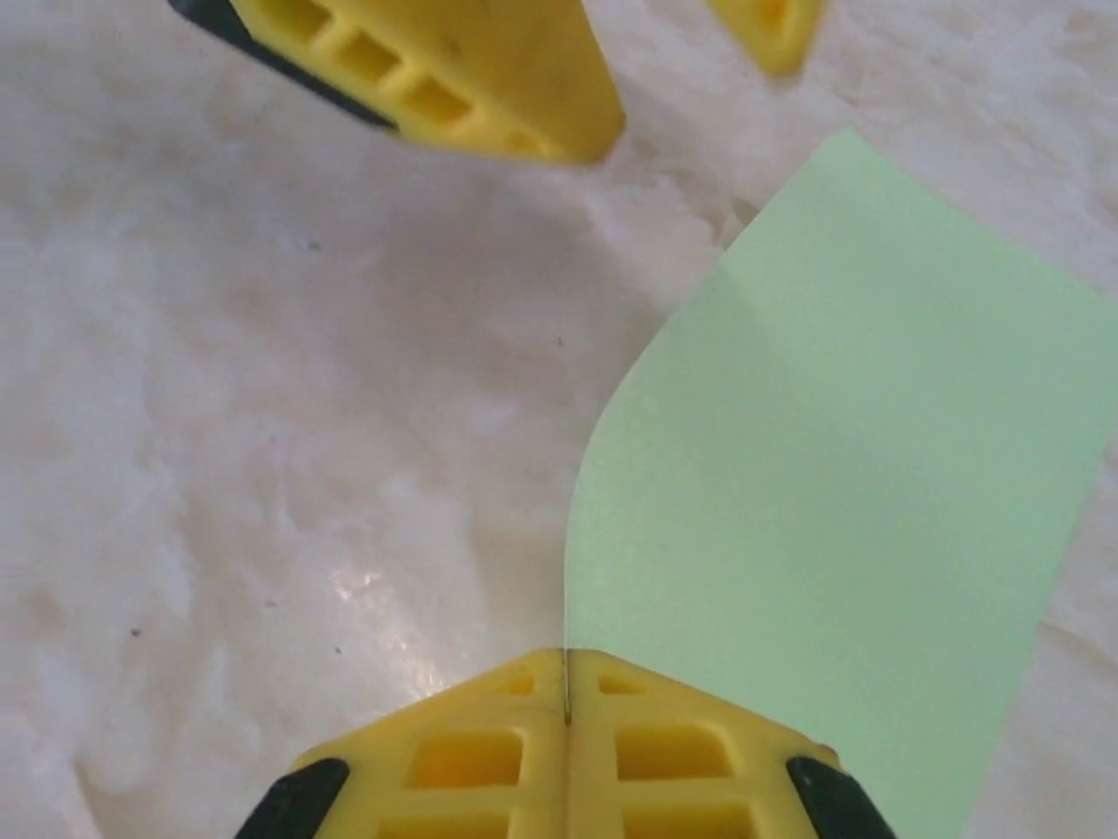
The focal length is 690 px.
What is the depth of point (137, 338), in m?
0.161
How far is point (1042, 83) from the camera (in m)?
0.237
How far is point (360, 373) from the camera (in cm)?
16.0
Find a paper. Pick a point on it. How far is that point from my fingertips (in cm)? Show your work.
Where the fingertips would meet: pixel (564, 686), depth ≈ 9.3 cm
Paper: pixel (835, 479), depth ≈ 15.1 cm
Forward = object depth − fingertip depth = 15.1 − 9.3 = 5.8 cm
Right of the fingertips ≈ 6.0 cm
Down from the fingertips ≈ -2.4 cm
Straight-line distance = √(forward² + right² + down²) = √(5.8² + 6.0² + (-2.4)²) = 8.7 cm
